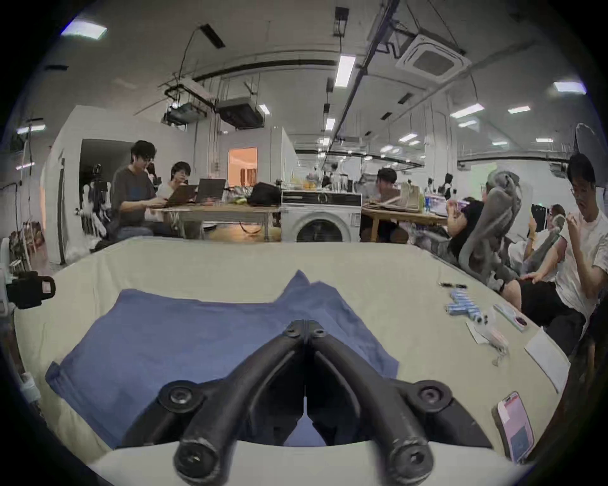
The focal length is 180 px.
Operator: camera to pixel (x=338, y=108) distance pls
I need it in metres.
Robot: Roughly 6.31 m
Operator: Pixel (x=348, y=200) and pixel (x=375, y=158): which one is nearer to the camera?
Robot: Pixel (x=348, y=200)
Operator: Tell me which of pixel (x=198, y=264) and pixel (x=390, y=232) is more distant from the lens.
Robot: Pixel (x=390, y=232)
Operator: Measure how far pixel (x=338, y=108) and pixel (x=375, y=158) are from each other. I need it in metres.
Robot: Roughly 2.77 m
